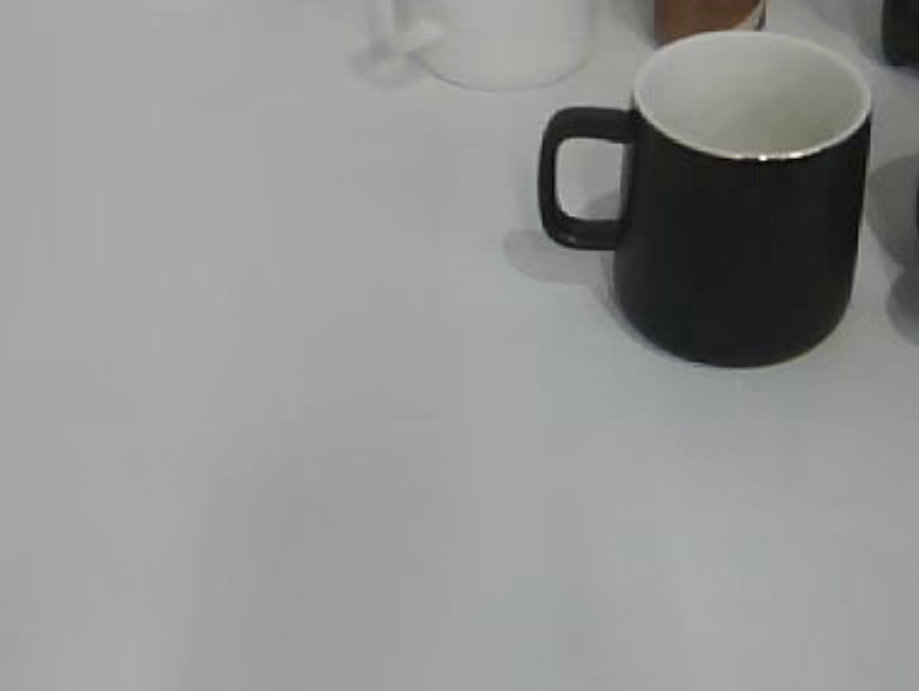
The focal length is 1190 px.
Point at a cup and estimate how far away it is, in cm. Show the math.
Pixel: (742, 130)
Edges: (681, 356), (718, 32)
Size in the image = sqrt((718 - 681)**2 + (356 - 32)**2) = 326 px
Actual size ~ 11.5 cm
Depth = focal length * actual size / size in the image = 1190 * 11.5 / 326 = 42.0 cm
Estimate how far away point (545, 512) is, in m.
0.38
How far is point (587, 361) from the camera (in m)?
0.43
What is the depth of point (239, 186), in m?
0.50
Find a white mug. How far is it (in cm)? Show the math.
Pixel: (499, 20)
Edges: (373, 21), (592, 21)
Size in the image = 592 - 373 = 219 px
Actual size ~ 10.3 cm
Depth = focal length * actual size / size in the image = 1190 * 10.3 / 219 = 56.0 cm
